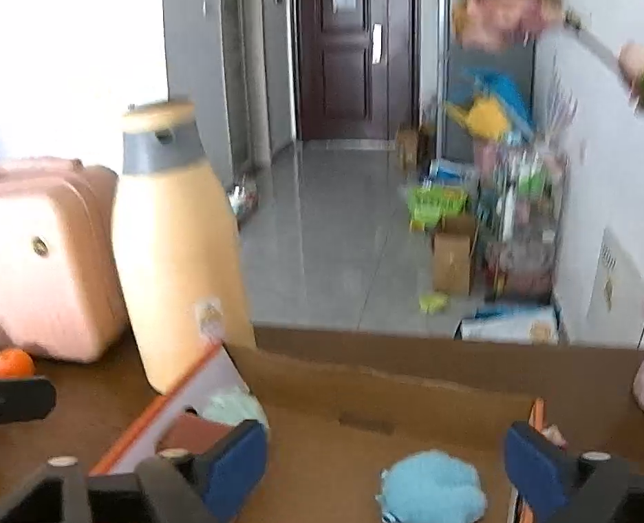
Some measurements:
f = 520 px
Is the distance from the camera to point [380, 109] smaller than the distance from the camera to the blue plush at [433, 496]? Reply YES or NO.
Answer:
NO.
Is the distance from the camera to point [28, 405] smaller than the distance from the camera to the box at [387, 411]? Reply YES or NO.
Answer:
YES.
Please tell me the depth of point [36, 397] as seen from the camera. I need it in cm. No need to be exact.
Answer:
Around 19 centimeters.
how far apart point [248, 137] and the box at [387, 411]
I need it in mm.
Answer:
Around 3887 millimeters.
